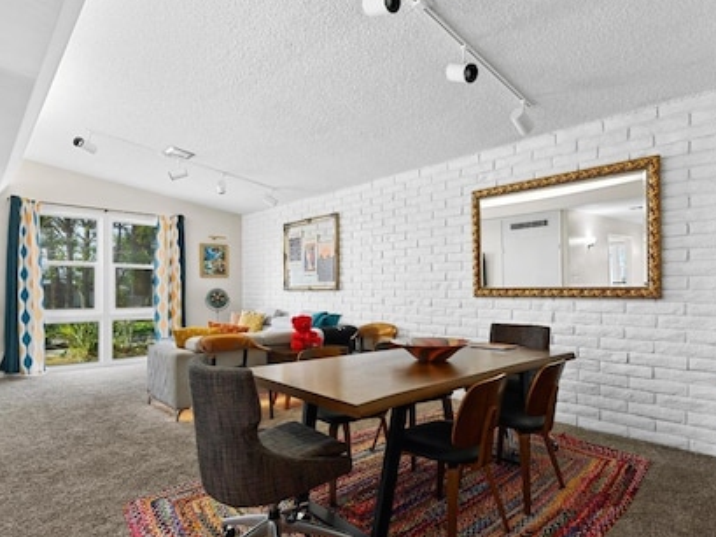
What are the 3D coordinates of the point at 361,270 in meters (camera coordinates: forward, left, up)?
(5.48, -0.09, -0.04)

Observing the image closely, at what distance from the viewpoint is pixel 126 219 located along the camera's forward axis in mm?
7446

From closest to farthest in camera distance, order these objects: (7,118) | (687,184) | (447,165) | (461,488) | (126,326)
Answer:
1. (461,488)
2. (687,184)
3. (7,118)
4. (447,165)
5. (126,326)

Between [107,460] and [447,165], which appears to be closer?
[107,460]

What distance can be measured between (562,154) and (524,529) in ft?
9.21

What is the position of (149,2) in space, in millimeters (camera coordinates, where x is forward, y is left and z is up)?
(2923, 1232, 1602)

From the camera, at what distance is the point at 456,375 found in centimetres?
198

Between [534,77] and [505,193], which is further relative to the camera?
[505,193]

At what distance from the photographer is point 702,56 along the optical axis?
2.43 metres

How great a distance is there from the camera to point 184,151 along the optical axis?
5204 millimetres

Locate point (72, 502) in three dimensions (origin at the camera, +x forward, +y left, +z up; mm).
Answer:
(2492, 1514, -1274)

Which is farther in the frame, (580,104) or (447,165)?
(447,165)

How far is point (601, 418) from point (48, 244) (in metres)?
7.50

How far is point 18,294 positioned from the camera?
653 centimetres

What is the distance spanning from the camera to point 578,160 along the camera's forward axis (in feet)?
11.1

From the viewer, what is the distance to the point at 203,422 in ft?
5.38

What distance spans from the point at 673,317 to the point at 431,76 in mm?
2386

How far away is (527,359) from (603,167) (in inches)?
70.3

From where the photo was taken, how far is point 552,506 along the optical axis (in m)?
2.11

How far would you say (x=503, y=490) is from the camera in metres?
2.31

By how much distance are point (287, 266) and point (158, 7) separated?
13.8ft

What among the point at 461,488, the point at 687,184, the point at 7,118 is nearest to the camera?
the point at 461,488

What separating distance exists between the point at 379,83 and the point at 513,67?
3.24ft
